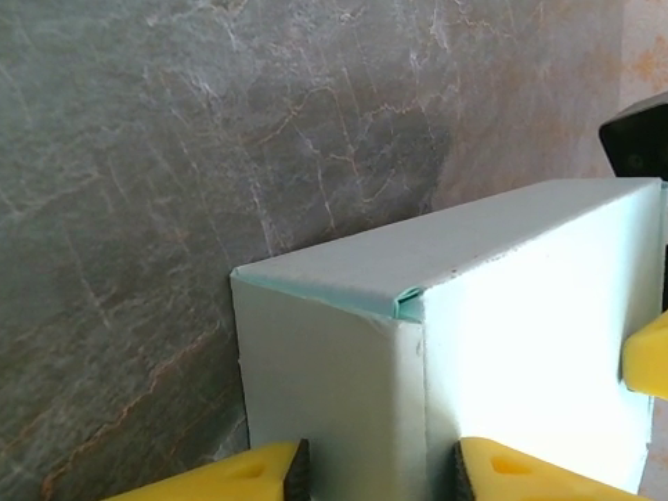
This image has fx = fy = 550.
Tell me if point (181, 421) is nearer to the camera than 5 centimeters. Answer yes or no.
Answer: No.
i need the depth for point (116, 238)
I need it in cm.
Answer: 8.2
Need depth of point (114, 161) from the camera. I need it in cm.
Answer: 8.1
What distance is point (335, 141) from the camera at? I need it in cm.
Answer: 12.7
